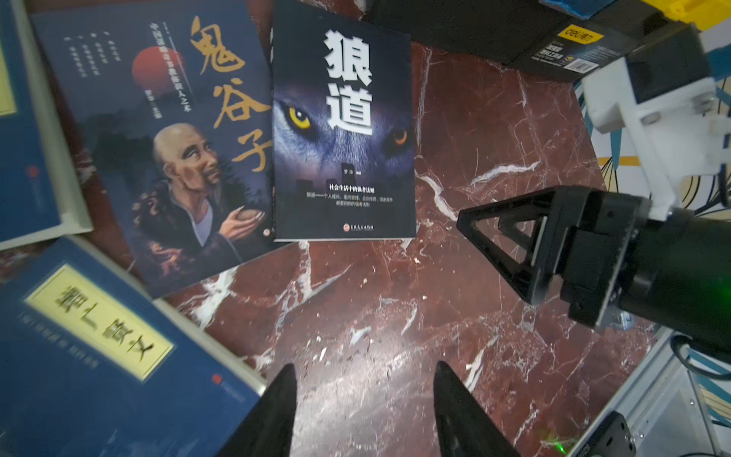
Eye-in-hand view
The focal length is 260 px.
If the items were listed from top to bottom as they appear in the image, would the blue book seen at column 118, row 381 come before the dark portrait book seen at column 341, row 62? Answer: No.
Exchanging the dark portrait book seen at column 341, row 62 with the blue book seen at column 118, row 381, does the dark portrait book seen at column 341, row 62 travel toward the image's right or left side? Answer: Left.
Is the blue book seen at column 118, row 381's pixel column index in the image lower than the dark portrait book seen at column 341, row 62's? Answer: Yes.
